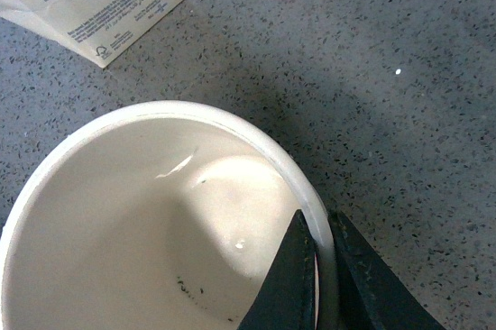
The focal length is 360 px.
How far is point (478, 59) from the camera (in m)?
0.210
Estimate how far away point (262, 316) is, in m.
0.062
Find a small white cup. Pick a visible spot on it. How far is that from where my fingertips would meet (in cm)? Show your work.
Where the fingertips would meet: pixel (304, 217), depth ≈ 10.0 cm
Small white cup: pixel (141, 241), depth ≈ 14.2 cm
Ahead = object depth - fingertip depth = 14.2 - 10.0 = 4.2 cm
Right of the fingertips ≈ -6.2 cm
Down from the fingertips ≈ 1.9 cm
Distance = √(ahead² + right² + down²) = √(4.2² + (-6.2)² + 1.9²) = 7.7 cm
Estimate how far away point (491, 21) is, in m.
0.216
